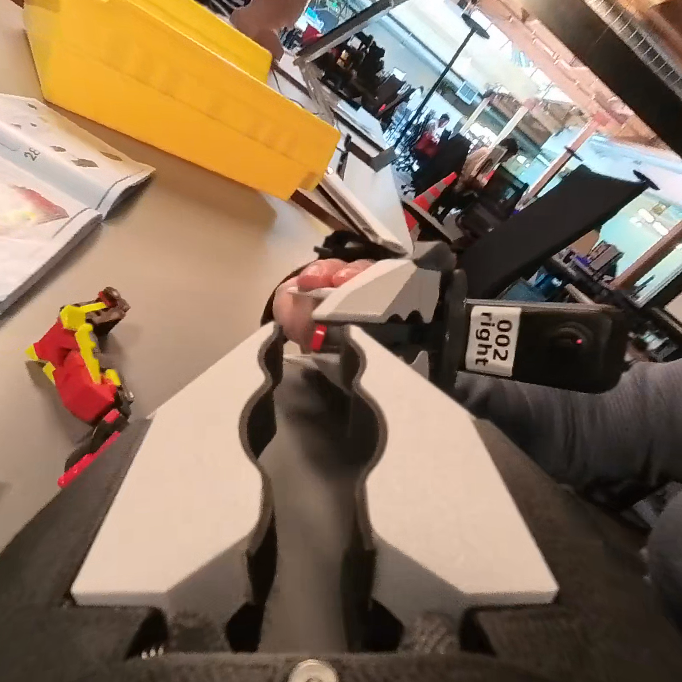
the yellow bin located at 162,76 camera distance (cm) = 42
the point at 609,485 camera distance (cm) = 40
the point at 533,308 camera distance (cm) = 26
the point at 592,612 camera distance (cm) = 6
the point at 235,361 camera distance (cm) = 11
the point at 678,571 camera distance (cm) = 27
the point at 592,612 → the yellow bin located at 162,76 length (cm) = 48
